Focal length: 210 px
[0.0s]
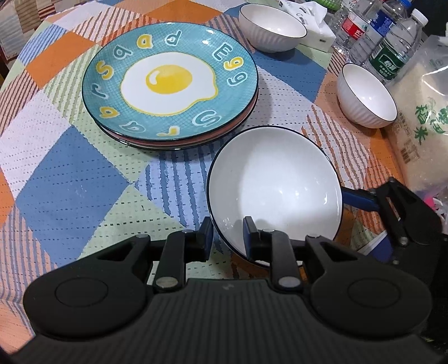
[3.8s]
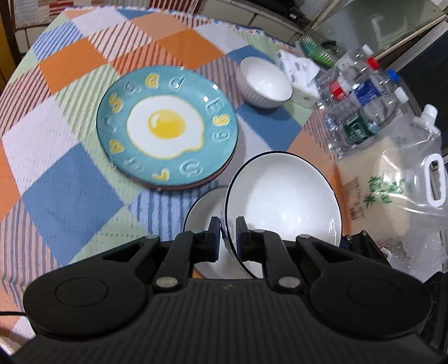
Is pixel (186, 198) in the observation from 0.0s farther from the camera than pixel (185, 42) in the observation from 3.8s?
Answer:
no
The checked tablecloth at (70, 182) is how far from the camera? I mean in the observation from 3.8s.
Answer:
218 mm
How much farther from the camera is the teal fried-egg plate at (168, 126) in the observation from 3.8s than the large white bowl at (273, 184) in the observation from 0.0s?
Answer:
91 mm
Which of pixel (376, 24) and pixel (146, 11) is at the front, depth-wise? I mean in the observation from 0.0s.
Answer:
pixel (376, 24)
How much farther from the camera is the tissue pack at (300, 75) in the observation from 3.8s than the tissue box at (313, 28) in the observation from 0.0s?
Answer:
107 mm
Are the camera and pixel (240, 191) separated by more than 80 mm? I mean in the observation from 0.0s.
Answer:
yes
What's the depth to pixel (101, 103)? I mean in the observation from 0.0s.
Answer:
176 mm
